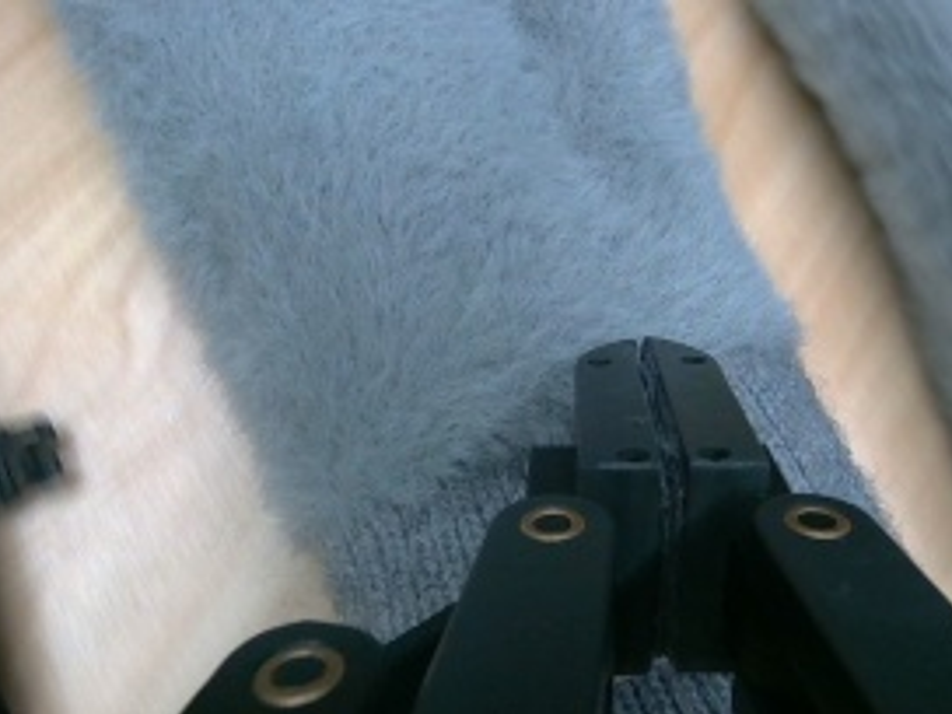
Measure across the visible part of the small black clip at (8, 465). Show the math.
Real span ≈ 1.0 cm
Endpoints: (0, 432), (16, 497)
Span in pixels = √((16 − 0)² + (497 − 432)²) = 67 px
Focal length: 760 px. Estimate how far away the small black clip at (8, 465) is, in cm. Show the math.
Distance = focal length × real span / span in pixels = 760 × 1.0 / 67 = 11.3 cm
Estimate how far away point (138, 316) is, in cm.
12.9
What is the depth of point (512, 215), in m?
0.126
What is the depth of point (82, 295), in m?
0.129
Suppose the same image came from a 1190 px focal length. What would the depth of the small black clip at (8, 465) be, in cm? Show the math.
Distance = focal length × real span / span in pixels = 1190 × 1.0 / 67 = 17.8 cm
